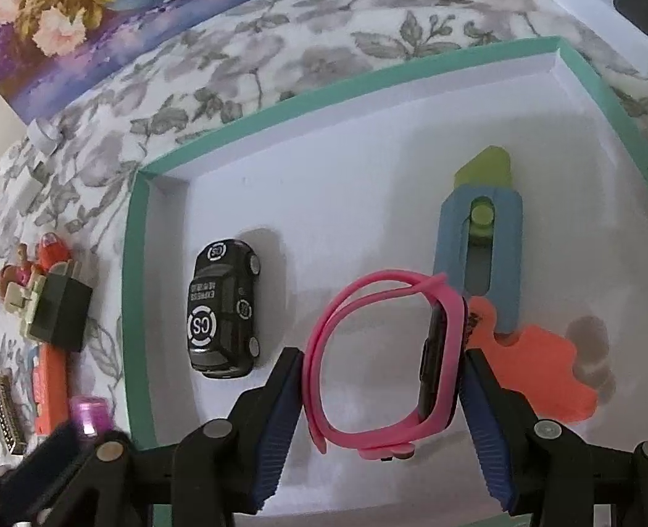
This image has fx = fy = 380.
(1) Please determine how far apart pixel (284, 5) and pixel (289, 396) are.
a: 35.5 cm
b: 21.7 cm
c: 58.0 cm
Solution: a: 35.5 cm
(2) Please determine how far apart pixel (108, 215) and pixel (498, 290) are.
a: 125.4 cm
b: 28.4 cm
c: 59.7 cm
Solution: b: 28.4 cm
(3) Please determine how far apart pixel (445, 327) and pixel (400, 195) are.
a: 9.9 cm
b: 4.8 cm
Solution: a: 9.9 cm
(4) Estimate how far from the lens pixel (398, 195) is.
a: 43.8 cm
b: 29.2 cm
c: 13.0 cm
d: 19.5 cm
Solution: d: 19.5 cm
